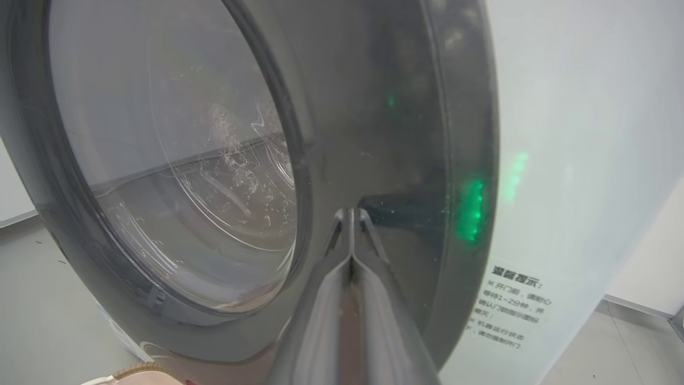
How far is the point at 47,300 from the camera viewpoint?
0.536 meters

